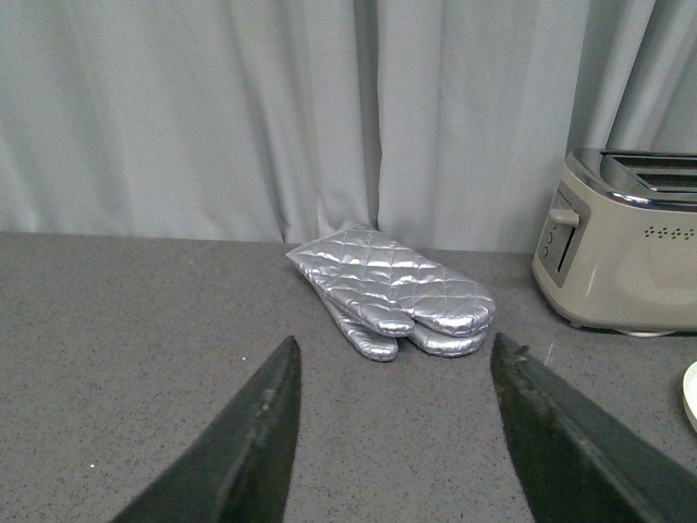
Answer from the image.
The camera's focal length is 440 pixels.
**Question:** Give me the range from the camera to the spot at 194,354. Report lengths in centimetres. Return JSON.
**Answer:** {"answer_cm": 49.1}

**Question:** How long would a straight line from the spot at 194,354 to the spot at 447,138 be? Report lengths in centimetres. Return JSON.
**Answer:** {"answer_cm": 43.7}

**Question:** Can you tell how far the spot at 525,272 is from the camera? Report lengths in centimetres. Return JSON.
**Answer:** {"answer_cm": 66.1}

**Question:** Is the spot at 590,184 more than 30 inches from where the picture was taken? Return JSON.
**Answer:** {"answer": false}

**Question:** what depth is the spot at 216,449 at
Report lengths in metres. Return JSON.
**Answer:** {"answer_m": 0.066}

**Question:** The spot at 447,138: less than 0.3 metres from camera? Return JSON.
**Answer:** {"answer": false}

